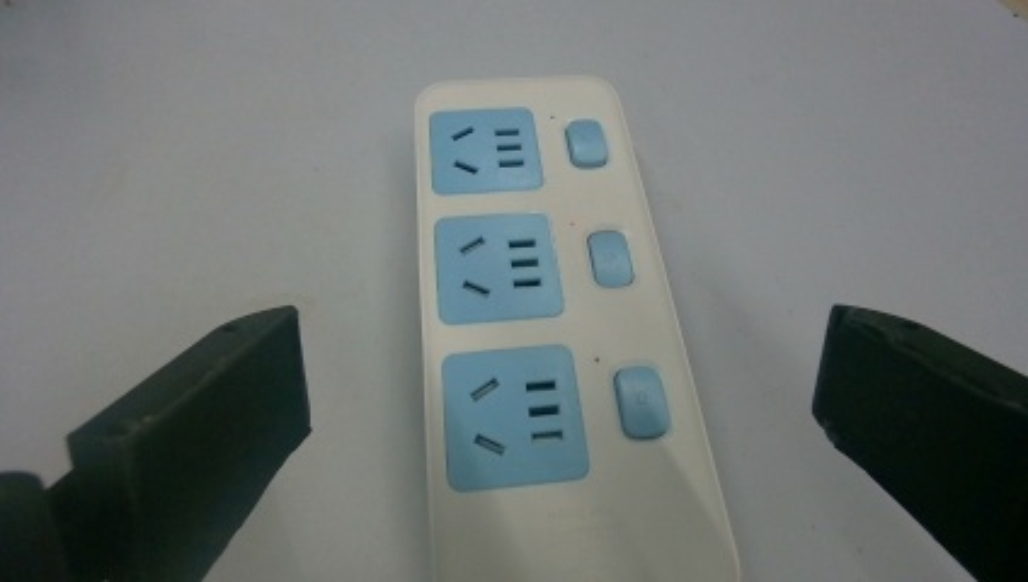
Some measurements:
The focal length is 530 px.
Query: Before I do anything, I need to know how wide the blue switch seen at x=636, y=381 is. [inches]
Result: 0.5
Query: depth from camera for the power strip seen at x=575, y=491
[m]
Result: 0.123
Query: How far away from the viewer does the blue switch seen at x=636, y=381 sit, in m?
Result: 0.133
